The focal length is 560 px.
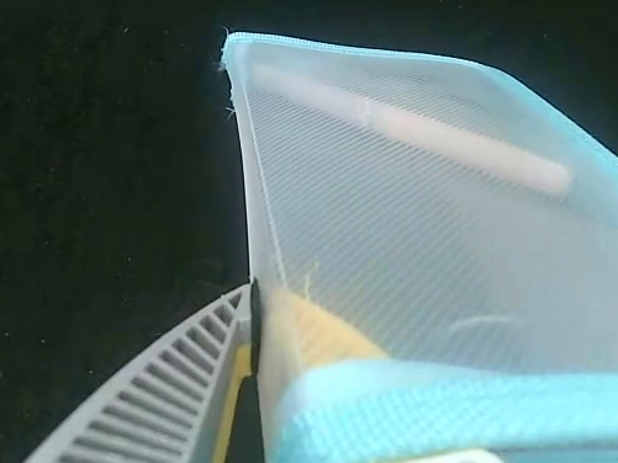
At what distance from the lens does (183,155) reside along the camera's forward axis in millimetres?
273

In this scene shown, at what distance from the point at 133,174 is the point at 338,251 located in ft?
0.393

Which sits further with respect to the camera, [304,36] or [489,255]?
[304,36]

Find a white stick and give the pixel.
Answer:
(428,134)

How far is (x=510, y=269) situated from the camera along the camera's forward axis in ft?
0.685

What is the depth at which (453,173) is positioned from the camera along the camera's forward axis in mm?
243

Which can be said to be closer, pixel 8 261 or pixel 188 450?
pixel 188 450

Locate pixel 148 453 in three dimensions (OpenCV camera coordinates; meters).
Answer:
(-0.025, 0.035, 0.089)

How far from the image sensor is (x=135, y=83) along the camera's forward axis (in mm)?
283

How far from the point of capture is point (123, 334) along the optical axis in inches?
9.83

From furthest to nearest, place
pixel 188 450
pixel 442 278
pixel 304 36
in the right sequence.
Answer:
pixel 304 36 → pixel 442 278 → pixel 188 450

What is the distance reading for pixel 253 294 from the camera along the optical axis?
5.60 inches

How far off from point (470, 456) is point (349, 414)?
1.9 cm

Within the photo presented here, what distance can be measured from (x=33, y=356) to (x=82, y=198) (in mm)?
73

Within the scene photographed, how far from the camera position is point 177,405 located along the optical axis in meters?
0.100

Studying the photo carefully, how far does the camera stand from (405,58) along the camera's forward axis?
11.70 inches

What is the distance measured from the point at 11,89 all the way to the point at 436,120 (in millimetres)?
207

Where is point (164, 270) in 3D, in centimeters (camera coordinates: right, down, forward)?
(-6.6, 1.8, 25.8)
